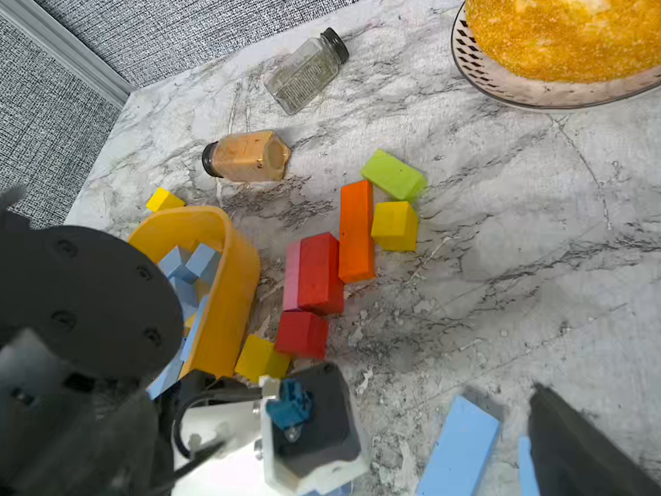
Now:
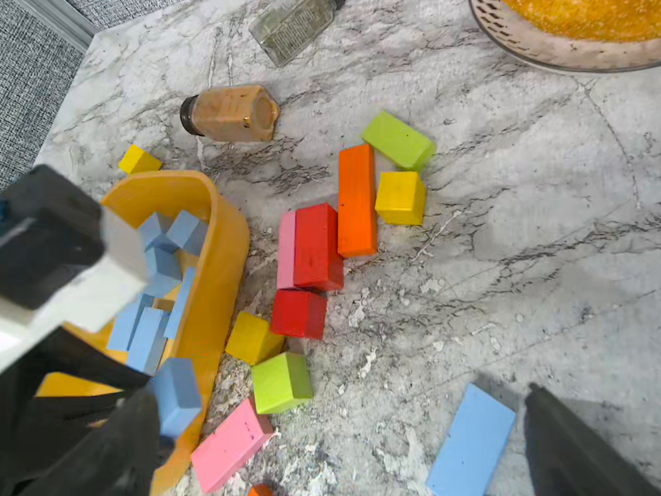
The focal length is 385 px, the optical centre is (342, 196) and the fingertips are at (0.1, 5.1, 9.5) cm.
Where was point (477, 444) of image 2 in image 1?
[463, 452]
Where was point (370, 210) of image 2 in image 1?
[368, 238]
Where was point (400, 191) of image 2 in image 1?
[393, 218]
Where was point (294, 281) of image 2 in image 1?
[298, 303]
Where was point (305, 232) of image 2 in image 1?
[308, 259]
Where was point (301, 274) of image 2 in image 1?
[304, 296]
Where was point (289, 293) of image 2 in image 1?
[293, 314]
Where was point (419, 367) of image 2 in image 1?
[412, 383]
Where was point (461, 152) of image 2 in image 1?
[450, 184]
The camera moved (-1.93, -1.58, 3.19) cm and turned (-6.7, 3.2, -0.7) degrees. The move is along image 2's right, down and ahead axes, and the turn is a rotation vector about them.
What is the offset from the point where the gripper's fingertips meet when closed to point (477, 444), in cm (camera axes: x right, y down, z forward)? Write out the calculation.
In image 1: (463, 452)
Lens distortion: small
With the camera's turn undone = (463, 452) rotated by (6.7, -3.2, 0.7) degrees = (430, 390)
Shift in y = 390 - 444 = -54 px
Pixels from centre = 390 - 196 = 194 px
Depth = (focal length × move down - pixels from centre × move ahead) / shift = (385 × (-1.58) - 194 × 3.19) / (-54) = (-608.3 - 618.86) / (-54) = -1227.16 / (-54) = 22.7 cm
Right of the camera ≈ 8.0 cm
Down from the camera ≈ 13.6 cm
Offset = (right, down, depth) - fingertips = (8.0, 13.6, 22.7) - (0.1, 5.1, 9.5) = (7.9, 8.5, 13.2) cm
Between the fingers? no
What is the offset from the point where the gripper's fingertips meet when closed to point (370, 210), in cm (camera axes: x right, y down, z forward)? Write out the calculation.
In image 1: (368, 238)
Lens distortion: small
With the camera's turn undone = (368, 238) rotated by (6.7, -3.2, 0.7) degrees = (346, 193)
Shift in x = 346 - 370 = -24 px
Pixels from centre = 346 - 342 = 4 px
Depth = (focal length × move right - pixels from centre × move ahead) / shift = (385 × (-1.93) - 4 × 3.19) / (-24) = (-743.05 - 12.76) / (-24) = -755.81 / (-24) = 31.5 cm
Right of the camera = (x - centre x) × depth / focal length = (370 - 342) × 31.5 / 385 = 2.3 cm
Down from the camera = (y - centre y) × depth / focal length = (210 - 196) × 31.5 / 385 = 1.1 cm
Offset = (right, down, depth) - fingertips = (2.3, 1.1, 31.5) - (0.1, 5.1, 9.5) = (2.2, -4.0, 22.0) cm
Between the fingers? no
